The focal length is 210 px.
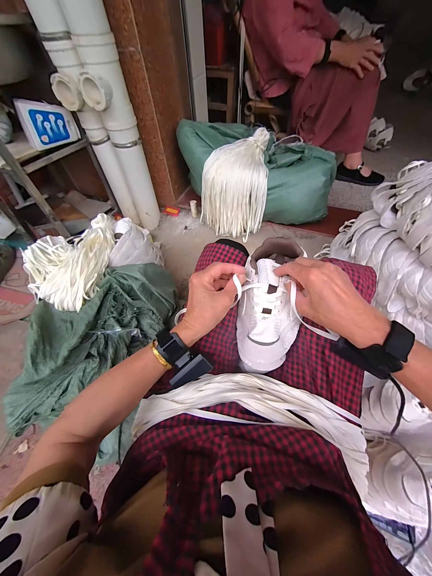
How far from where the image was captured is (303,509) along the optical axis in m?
0.199

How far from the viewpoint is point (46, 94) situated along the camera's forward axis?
835 mm

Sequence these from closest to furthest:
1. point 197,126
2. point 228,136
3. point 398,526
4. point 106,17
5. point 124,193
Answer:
point 398,526 → point 106,17 → point 197,126 → point 228,136 → point 124,193

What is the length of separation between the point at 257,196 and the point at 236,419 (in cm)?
77.9

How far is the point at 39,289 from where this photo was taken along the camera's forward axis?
0.636 metres

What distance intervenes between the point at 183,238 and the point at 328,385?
0.880m

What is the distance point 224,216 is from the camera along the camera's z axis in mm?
910

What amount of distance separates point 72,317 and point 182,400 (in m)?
0.509

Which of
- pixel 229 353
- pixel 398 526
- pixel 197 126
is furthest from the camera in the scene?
pixel 197 126

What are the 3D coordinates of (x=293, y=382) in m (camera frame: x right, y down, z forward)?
(0.132, 0.162, 0.359)

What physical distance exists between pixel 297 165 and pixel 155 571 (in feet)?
3.323

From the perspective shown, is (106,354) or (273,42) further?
(273,42)

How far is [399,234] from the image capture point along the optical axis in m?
0.600

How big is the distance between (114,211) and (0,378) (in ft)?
2.805

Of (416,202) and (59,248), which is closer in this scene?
(416,202)

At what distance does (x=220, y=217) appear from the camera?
0.920m

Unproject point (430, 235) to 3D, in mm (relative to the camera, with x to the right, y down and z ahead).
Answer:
(556, -137, 545)

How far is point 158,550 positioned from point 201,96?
1518mm

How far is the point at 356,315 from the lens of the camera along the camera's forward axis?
259 mm

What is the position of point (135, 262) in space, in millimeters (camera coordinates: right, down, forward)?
(-272, -87, 709)

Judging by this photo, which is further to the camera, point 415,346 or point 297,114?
point 297,114

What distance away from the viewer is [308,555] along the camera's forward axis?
165 millimetres

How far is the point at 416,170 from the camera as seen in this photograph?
615 mm
